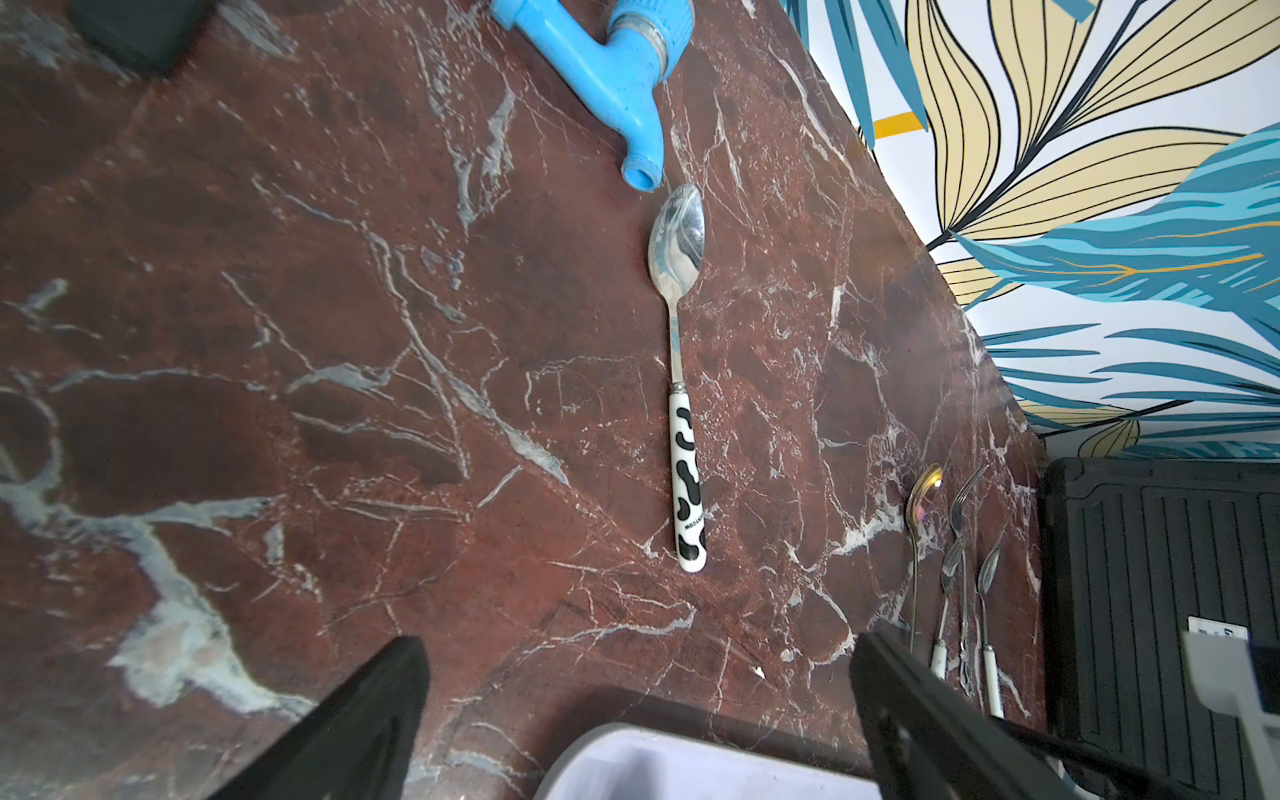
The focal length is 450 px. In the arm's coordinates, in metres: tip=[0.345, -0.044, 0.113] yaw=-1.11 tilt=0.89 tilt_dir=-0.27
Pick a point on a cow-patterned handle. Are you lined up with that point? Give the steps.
Cow-patterned handle: at (687, 485)
Spot straight below the gripper: (476, 572)
Gap right in the picture ≈ 0.097 m
Gap up in the picture ≈ 0.028 m
Picture right, in the arm's axes = (cos(yaw), sin(yaw)) = (cos(-1.11), sin(-1.11)) = (0.445, -0.896)
Picture up, in the arm's axes = (-sin(yaw), cos(yaw)) = (0.896, 0.445)
Move = gap right × picture right + gap up × picture up = 0.097 × (0.445, -0.896) + 0.028 × (0.896, 0.445) = (0.068, -0.074) m
New position = tip + move = (0.345, -0.044) + (0.068, -0.074) = (0.413, -0.118) m
Length of the move = √(0.068² + (-0.074)²) = 0.100 m
Lined up (within 0.02 m)? 0.100 ≥ 0.02, so no
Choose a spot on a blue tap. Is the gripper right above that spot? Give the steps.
Blue tap: at (611, 73)
Spot straight below the gripper: (476, 572)
Gap right in the picture ≈ 0.041 m
Gap up in the picture ≈ 0.202 m
Picture right, in the arm's axes = (cos(yaw), sin(yaw)) = (cos(-1.11), sin(-1.11)) = (0.445, -0.896)
Picture up, in the arm's axes = (-sin(yaw), cos(yaw)) = (0.896, 0.445)
Move = gap right × picture right + gap up × picture up = 0.041 × (0.445, -0.896) + 0.202 × (0.896, 0.445) = (0.199, 0.053) m
New position = tip + move = (0.345, -0.044) + (0.199, 0.053) = (0.544, 0.009) m
Length of the move = √(0.199² + 0.053²) = 0.206 m
Lined up (within 0.02 m)? 0.206 ≥ 0.02, so no
